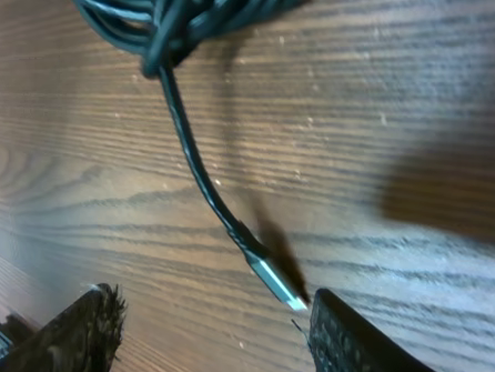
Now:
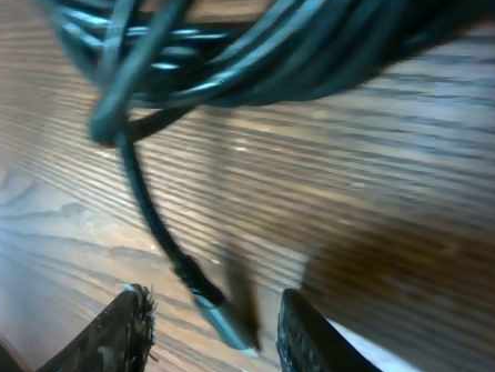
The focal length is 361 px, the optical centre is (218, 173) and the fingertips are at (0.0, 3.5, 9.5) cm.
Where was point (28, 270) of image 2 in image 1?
[53, 244]
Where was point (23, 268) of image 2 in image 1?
[49, 244]
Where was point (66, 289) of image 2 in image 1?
[91, 251]
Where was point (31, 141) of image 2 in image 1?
[50, 120]
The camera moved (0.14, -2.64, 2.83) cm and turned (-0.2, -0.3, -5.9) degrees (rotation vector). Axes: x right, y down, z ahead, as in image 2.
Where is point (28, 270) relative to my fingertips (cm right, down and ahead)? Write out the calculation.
Same point in image 1: (53, 244)
Lens distortion: small
Without the rotation = (53, 244) rotated by (0.2, 0.3, 5.9) degrees = (49, 225)
Parallax in y = 225 - 270 = -45 px
Pixels from centre = 225 - 173 = 52 px
Depth = (focal length × move down - pixels from centre × move ahead) / parallax = (361 × (-2.64) - 52 × 2.83) / (-45) = (-953.04 - 147.16) / (-45) = -1100.2 / (-45) = 24.4 cm
Right of the camera ≈ -13.0 cm
Down from the camera ≈ 6.6 cm
From the fingertips = (right, down, depth) - fingertips = (-13.0, 6.6, 24.4) - (0.0, 3.5, 9.5) = (-13.0, 3.1, 14.9) cm
Between the fingers? no
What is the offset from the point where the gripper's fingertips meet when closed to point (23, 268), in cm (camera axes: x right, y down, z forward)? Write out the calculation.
Same point in image 1: (49, 244)
Lens distortion: small
Without the rotation = (49, 244) rotated by (0.2, 0.3, 5.9) degrees = (45, 225)
Parallax in y = 225 - 268 = -43 px
Pixels from centre = 225 - 173 = 52 px
Depth = (focal length × move down - pixels from centre × move ahead) / parallax = (361 × (-2.64) - 52 × 2.83) / (-43) = (-953.04 - 147.16) / (-43) = -1100.2 / (-43) = 25.6 cm
Right of the camera ≈ -14.0 cm
Down from the camera ≈ 6.8 cm
From the fingertips = (right, down, depth) - fingertips = (-14.0, 6.8, 25.6) - (0.0, 3.5, 9.5) = (-14.0, 3.3, 16.1) cm
Between the fingers? no
